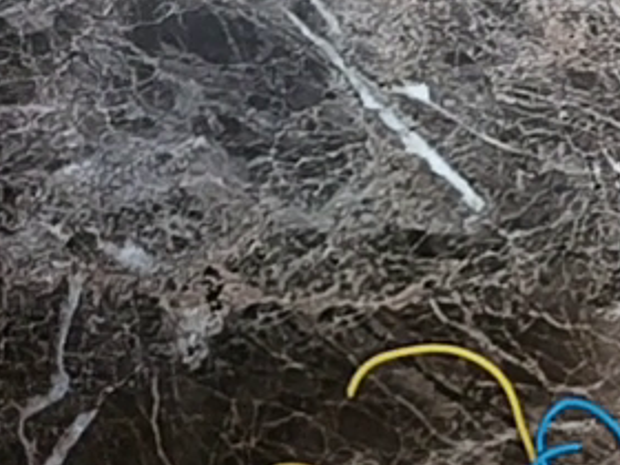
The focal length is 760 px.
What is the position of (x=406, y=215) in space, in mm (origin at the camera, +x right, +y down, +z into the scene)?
(27, -5, 212)

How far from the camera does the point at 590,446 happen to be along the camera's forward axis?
0.195 metres

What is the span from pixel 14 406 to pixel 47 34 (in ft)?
0.348

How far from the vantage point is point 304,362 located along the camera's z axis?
190 mm

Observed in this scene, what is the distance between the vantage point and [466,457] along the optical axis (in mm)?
188

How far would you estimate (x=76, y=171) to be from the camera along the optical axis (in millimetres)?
197

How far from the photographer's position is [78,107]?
20.4cm

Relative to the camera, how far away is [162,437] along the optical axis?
0.176 m

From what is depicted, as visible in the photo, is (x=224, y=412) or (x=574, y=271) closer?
(x=224, y=412)

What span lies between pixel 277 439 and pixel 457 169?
3.75 inches

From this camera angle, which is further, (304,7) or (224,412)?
(304,7)

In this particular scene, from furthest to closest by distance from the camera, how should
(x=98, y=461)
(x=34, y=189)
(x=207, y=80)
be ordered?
(x=207, y=80), (x=34, y=189), (x=98, y=461)

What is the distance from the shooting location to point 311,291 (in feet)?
0.648

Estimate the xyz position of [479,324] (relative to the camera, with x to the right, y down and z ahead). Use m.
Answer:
(0.046, 0.025, 0.203)

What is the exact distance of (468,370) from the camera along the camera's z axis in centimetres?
19.7

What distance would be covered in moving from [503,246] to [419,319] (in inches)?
1.41

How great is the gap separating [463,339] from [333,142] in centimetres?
6.6

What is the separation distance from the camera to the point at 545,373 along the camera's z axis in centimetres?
20.1

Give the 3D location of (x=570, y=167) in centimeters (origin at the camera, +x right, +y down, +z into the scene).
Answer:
(8.2, -2.1, 23.0)

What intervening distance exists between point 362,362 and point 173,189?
6.7 cm

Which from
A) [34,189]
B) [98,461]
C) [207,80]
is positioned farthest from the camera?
[207,80]

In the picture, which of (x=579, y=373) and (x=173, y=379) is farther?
(x=579, y=373)

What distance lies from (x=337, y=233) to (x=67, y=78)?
8.9cm
